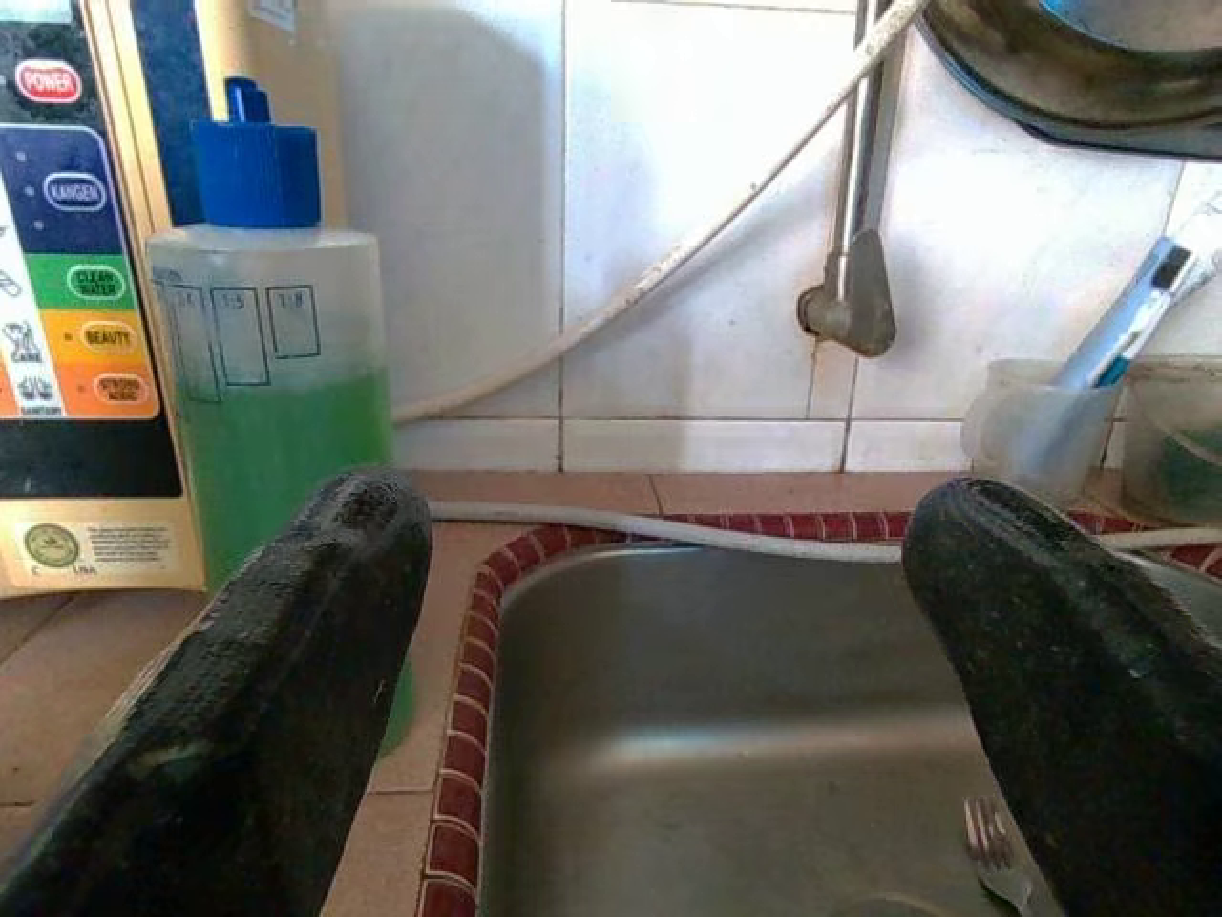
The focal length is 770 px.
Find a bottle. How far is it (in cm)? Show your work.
Position in the image: (270, 295)
Endpoints: (171, 342), (381, 306)
Size in pixels = √((381 - 171)² + (342 - 306)²) = 213 px
Real size ≈ 5.4 cm
Depth = focal length × real size / size in pixels = 770 × 5.4 / 213 = 19.5 cm
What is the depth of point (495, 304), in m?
0.454
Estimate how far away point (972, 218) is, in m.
0.464
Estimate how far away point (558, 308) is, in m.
0.458
